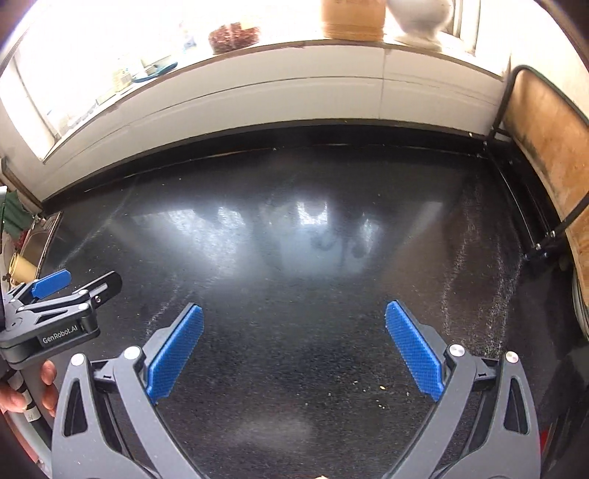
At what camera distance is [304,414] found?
177 millimetres

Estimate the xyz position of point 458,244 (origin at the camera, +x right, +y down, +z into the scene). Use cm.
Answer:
(21.1, 0.3, 24.0)

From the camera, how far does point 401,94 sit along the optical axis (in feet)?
0.86

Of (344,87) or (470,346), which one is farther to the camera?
(344,87)

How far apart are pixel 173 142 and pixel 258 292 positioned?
0.33 meters

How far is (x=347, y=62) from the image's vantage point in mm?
232

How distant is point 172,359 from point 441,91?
0.43m

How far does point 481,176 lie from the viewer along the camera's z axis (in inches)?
11.34

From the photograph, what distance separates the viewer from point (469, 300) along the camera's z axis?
0.21 m

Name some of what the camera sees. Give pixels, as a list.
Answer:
- windowsill [291,44]
- tan jar [353,18]
- white vase [420,18]

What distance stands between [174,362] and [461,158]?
0.47m

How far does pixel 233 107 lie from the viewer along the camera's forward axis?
0.30 m

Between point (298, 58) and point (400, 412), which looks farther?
point (298, 58)

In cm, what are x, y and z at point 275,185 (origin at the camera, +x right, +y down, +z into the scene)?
(-2.9, -8.2, 31.6)

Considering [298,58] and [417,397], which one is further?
[298,58]

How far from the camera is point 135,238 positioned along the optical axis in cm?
30.6

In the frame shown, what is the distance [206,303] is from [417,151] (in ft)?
1.29

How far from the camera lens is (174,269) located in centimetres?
27.0
